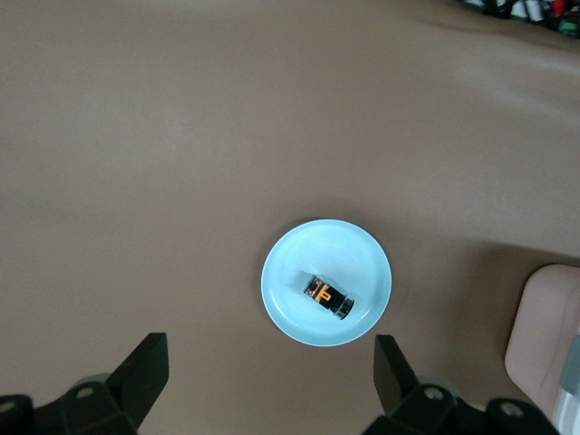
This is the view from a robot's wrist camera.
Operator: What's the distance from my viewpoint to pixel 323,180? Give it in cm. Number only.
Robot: 50.2
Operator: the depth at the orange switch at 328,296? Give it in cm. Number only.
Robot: 48.0
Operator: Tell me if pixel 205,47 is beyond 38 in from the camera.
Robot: No.
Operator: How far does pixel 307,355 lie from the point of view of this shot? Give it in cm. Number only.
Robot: 53.1
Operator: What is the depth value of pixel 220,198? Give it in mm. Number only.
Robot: 499
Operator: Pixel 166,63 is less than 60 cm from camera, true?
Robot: Yes.
